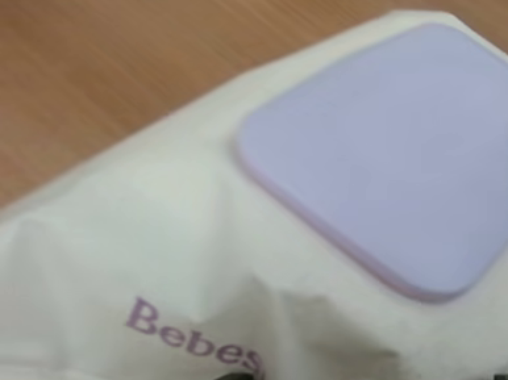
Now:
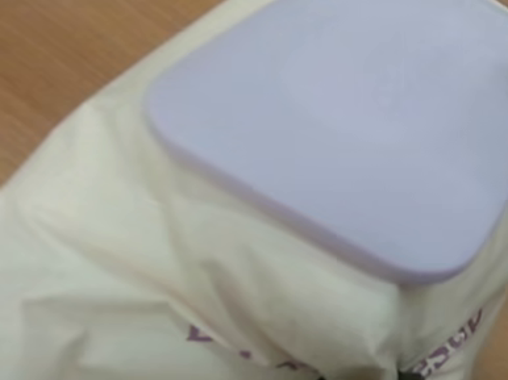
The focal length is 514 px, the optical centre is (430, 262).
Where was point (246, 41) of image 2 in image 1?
[339, 89]
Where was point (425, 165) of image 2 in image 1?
[480, 200]
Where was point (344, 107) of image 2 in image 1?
[416, 147]
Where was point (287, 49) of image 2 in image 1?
[371, 97]
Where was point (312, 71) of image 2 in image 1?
[391, 117]
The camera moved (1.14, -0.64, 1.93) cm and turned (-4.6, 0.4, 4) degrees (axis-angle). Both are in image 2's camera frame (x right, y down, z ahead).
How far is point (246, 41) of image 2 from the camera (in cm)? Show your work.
In image 1: (339, 89)
Lens distortion: small
Corrected for the turn = (339, 89) rotated by (4.6, -0.4, -4) degrees = (319, 49)
Shift in x = 319 - 246 = 73 px
Pixels from centre = 319 - 430 = -111 px
Depth = (focal length * move right - pixels from centre * move ahead) / shift = (514 * 1.14 - (-111) * 1.93) / 73 = (585.96 - (-214.23)) / 73 = 800.19 / 73 = 11.0 cm
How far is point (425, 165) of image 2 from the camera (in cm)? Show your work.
In image 1: (480, 200)
Lens distortion: small
Corrected for the turn = (480, 200) rotated by (4.6, -0.4, -4) degrees = (471, 154)
Shift in x = 471 - 425 = 46 px
Pixels from centre = 471 - 430 = 41 px
Depth = (focal length * move right - pixels from centre * move ahead) / shift = (514 * 1.14 - 41 * 1.93) / 46 = (585.96 - 79.13) / 46 = 506.83 / 46 = 11.0 cm
